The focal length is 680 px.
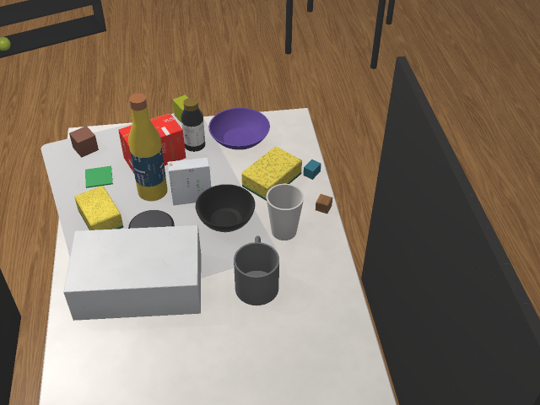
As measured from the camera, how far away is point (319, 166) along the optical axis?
1.400 meters

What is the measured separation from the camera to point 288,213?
121.6cm

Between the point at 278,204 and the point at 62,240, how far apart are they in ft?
1.358

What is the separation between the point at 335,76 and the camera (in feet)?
9.350

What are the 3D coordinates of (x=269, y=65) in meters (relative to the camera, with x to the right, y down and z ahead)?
(-0.002, -0.589, 2.905)

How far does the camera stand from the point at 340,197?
91.95 inches

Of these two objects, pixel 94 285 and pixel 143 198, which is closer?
pixel 94 285

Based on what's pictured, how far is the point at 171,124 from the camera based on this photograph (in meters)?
1.401

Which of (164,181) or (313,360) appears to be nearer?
(313,360)

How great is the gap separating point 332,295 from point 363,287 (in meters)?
0.894

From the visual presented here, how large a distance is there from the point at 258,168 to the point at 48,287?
1003 millimetres

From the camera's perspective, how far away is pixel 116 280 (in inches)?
43.72

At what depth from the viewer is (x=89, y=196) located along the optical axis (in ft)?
4.285

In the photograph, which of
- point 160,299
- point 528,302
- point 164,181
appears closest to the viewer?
point 528,302

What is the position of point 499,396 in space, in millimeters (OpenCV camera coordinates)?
(388, 330, 1146)

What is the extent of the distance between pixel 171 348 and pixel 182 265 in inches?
5.38

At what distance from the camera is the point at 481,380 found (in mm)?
1216
